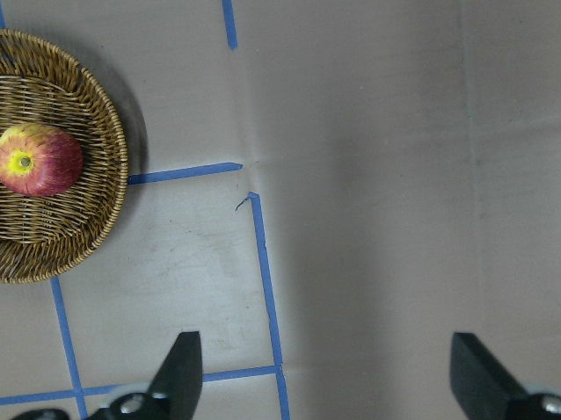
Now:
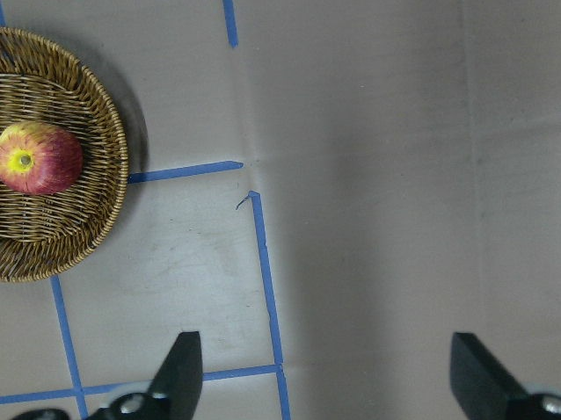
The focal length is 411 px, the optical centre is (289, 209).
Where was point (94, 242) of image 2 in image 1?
[94, 244]
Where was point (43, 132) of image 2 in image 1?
[43, 134]
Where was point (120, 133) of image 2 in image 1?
[120, 134]
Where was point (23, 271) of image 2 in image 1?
[23, 272]
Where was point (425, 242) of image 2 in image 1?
[424, 243]
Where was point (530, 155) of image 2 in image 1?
[529, 156]
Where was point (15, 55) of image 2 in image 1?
[15, 57]
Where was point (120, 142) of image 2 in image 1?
[119, 144]
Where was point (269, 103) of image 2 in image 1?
[268, 104]
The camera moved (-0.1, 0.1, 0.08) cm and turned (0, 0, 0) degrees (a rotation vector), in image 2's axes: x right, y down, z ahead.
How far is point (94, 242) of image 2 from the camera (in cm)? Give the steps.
Match in image 1: (94, 244)
Lens distortion: small
Without the rotation = (94, 244) rotated by (0, 0, 0) degrees = (94, 244)
Shift in y = 244 − 242 = 2 px, too small to triangulate
Depth by eye ≈ 41.0 cm
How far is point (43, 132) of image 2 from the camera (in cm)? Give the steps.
Match in image 1: (43, 134)
Lens distortion: small
Without the rotation = (43, 134) rotated by (0, 0, 0) degrees = (43, 134)
Shift in y = 134 − 132 = 2 px, too small to triangulate
Depth by eye ≈ 38.6 cm
